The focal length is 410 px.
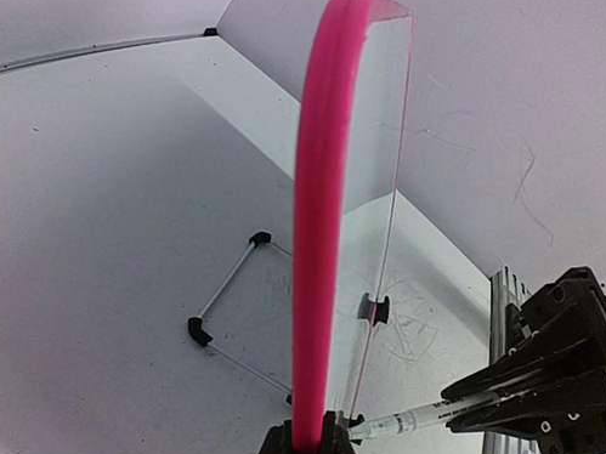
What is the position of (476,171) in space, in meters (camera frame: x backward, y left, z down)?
(-0.688, -0.309, -0.099)

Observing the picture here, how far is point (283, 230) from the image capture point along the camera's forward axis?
18.47 inches

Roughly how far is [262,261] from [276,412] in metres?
0.156

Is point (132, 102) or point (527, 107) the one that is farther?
point (527, 107)

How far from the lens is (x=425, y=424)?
15.3cm

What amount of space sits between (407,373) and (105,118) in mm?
439

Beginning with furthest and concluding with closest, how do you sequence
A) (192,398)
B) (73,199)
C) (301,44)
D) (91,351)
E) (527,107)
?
1. (301,44)
2. (527,107)
3. (73,199)
4. (192,398)
5. (91,351)

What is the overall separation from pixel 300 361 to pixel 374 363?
0.380 metres

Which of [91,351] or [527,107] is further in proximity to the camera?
[527,107]

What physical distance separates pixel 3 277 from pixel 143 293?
0.115 metres

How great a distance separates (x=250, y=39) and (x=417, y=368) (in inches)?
25.54

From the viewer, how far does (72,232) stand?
30.5 centimetres

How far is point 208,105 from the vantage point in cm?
54.6

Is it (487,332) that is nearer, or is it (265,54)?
(487,332)

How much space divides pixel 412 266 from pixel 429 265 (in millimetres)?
47

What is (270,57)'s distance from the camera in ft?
2.448

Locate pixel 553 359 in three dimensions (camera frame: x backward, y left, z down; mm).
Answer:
(-159, -114, 61)

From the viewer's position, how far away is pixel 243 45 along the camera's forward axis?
2.475 ft

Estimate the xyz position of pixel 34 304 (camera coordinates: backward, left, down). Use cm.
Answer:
(-25.0, 19.2, 5.5)

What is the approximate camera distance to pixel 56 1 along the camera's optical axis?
382 millimetres

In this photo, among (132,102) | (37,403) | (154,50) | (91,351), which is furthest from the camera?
(154,50)

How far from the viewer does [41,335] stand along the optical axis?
0.240 meters

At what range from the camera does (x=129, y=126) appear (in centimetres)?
42.5
